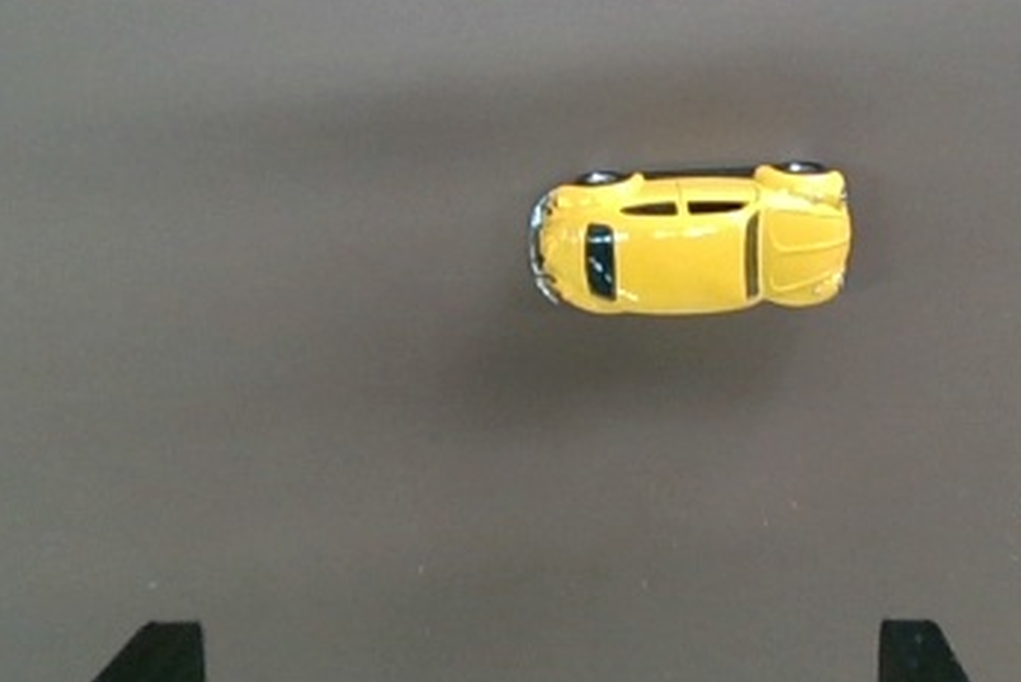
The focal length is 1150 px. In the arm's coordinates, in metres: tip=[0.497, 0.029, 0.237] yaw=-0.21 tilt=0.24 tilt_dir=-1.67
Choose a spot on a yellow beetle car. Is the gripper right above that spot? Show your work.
Yellow beetle car: at (662, 240)
Where the gripper would land: (565, 161)
Error right in the picture ≈ 0.031 m
Error up in the picture ≈ -0.018 m
Picture right, in the arm's axes = (cos(yaw), sin(yaw)) = (cos(-0.21), sin(-0.21)) = (0.978, -0.208)
Picture up, in the arm's axes = (-sin(yaw), cos(yaw)) = (0.208, 0.978)
Move = error right * picture right + error up * picture up = 0.031 * (0.978, -0.208) + (-0.018) * (0.208, 0.978) = (0.027, -0.024) m
New position = tip + move = (0.497, 0.029) + (0.027, -0.024) = (0.524, 0.005) m
Length of the move = sqrt(0.027^2 + (-0.024)^2) = 0.036 m
Lined up (within 0.02 m)? 0.036 >= 0.02, so no
